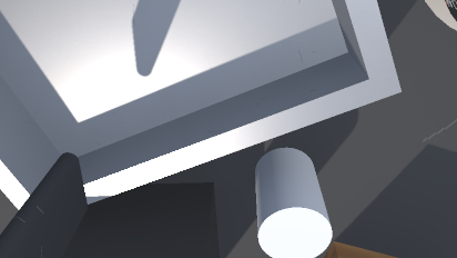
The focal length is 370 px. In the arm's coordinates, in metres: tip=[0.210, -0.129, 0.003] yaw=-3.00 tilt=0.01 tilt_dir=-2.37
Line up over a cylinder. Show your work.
Cylinder: pixel (290, 207)
Spot straight below the gripper: (268, 119)
Offset right in the image ≈ 0.005 m
Offset up in the image ≈ -0.011 m
Image right, in the arm's axes = (cos(yaw), sin(yaw)) = (cos(-3.00), sin(-3.00)) = (-0.990, -0.141)
Image up, in the arm's axes = (-sin(yaw), cos(yaw)) = (0.141, -0.990)
Move = offset right × image right + offset up × image up = 0.005 × (-0.990, -0.141) + (-0.011) × (0.141, -0.990) = (-0.007, 0.010) m
Goal = tip + move = (0.210, -0.129) + (-0.007, 0.010) = (0.203, -0.119) m
Distance to move = √((-0.007)² + 0.010²) = 0.012 m
Lined up before the move (within 0.02 m)? 0.012 < 0.02, so yes
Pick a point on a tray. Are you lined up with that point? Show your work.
Tray: pixel (145, 33)
Spot straight below the gripper: (268, 119)
Offset right in the image ≈ -0.038 m
Offset up in the image ≈ 0.031 m
Image right, in the arm's axes = (cos(yaw), sin(yaw)) = (cos(-3.00), sin(-3.00)) = (-0.990, -0.141)
Image up, in the arm's axes = (-sin(yaw), cos(yaw)) = (0.141, -0.990)
Move = offset right × image right + offset up × image up = -0.038 × (-0.990, -0.141) + 0.031 × (0.141, -0.990) = (0.042, -0.025) m
Goal = tip + move = (0.210, -0.129) + (0.042, -0.025) = (0.252, -0.154) m
Distance to move = √(0.042² + (-0.025)²) = 0.049 m
Lined up (within 0.02 m)? 0.049 ≥ 0.02, so no
